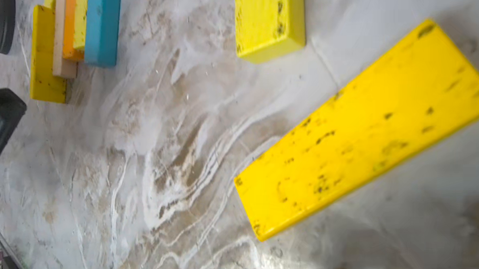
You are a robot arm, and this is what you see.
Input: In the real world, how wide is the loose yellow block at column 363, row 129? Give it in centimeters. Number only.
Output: 3.0
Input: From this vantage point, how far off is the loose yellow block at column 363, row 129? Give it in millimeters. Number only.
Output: 89
